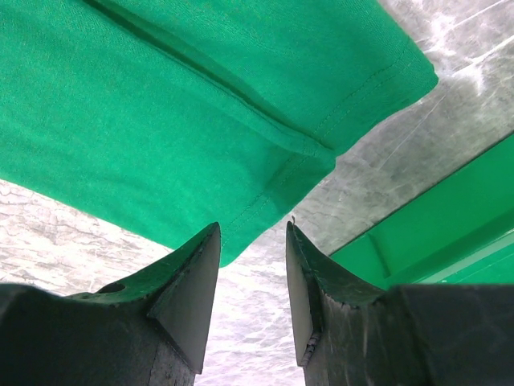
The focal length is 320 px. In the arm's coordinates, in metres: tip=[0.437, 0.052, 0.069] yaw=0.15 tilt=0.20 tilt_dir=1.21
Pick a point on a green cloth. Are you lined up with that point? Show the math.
Green cloth: pixel (165, 117)
Spot straight below the gripper: (246, 167)
Error right in the image ≈ -0.040 m
Error up in the image ≈ 0.034 m
Image right, in the arm's axes = (cos(yaw), sin(yaw)) = (cos(0.15), sin(0.15)) = (0.989, 0.149)
Image up, in the arm's axes = (-sin(yaw), cos(yaw)) = (-0.149, 0.989)
Move = error right × image right + error up × image up = -0.040 × (0.989, 0.149) + 0.034 × (-0.149, 0.989) = (-0.045, 0.028) m
Target = tip + move = (0.437, 0.052) + (-0.045, 0.028) = (0.392, 0.080) m
Length of the move = √((-0.045)² + 0.028²) = 0.053 m
Lined up (within 0.02 m)? 0.053 ≥ 0.02, so no
